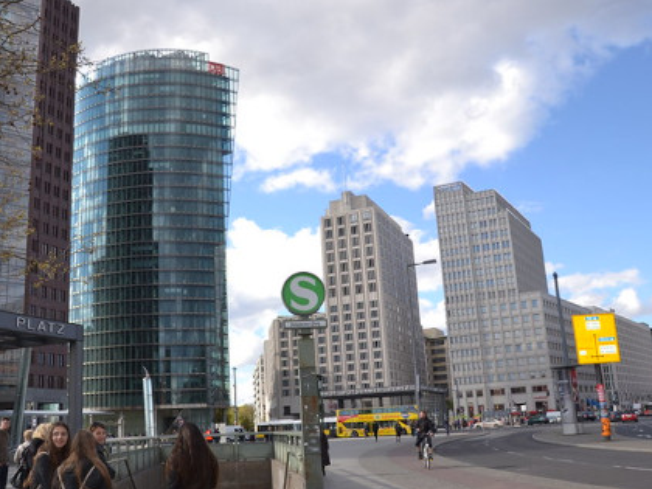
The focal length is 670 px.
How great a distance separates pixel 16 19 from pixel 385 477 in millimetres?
58773

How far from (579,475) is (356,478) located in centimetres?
593

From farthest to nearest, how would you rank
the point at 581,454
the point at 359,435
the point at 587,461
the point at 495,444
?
the point at 359,435, the point at 495,444, the point at 581,454, the point at 587,461

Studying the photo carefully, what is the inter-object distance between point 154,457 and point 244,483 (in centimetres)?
466

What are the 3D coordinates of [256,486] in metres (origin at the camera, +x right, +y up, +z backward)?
(-2.96, -10.35, -28.15)

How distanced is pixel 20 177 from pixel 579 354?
49046mm

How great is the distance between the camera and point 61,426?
5.95m

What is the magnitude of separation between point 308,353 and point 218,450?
1572cm

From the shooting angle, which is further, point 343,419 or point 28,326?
point 343,419

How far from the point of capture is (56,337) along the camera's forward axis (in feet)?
91.6

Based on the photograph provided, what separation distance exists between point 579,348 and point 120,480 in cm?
4377

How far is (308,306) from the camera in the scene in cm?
1372

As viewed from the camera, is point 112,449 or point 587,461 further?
point 587,461

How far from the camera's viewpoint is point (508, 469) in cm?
2098

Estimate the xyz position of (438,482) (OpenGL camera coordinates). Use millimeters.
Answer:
(2881, -6121, -17310)

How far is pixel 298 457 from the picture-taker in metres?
15.7

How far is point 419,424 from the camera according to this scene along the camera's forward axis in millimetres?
23586

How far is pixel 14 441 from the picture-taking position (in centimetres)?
3759

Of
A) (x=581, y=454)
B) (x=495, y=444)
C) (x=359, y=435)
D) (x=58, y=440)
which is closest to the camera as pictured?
(x=58, y=440)

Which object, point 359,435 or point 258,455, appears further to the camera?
point 359,435

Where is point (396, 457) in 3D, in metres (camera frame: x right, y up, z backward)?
(3.09, -9.40, -29.57)

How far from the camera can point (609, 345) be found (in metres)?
52.2

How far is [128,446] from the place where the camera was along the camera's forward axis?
19765mm
